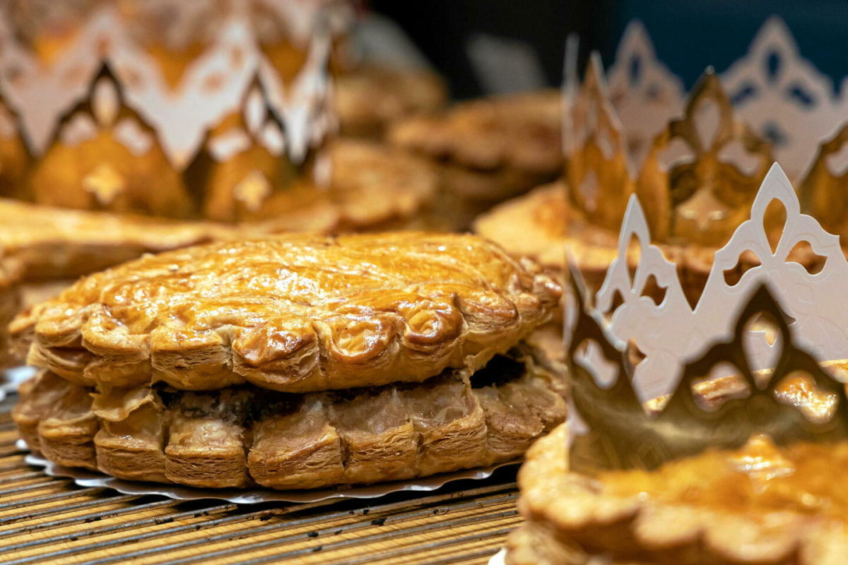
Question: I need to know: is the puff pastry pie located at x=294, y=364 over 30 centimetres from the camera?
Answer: Yes

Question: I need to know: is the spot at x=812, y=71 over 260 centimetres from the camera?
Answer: No

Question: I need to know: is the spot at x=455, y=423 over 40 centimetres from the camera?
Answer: Yes

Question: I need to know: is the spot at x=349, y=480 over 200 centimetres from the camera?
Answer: No

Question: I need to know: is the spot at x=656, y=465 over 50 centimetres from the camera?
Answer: Yes

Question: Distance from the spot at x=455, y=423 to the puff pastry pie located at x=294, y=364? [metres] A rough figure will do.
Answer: They're about 0.08 metres apart.

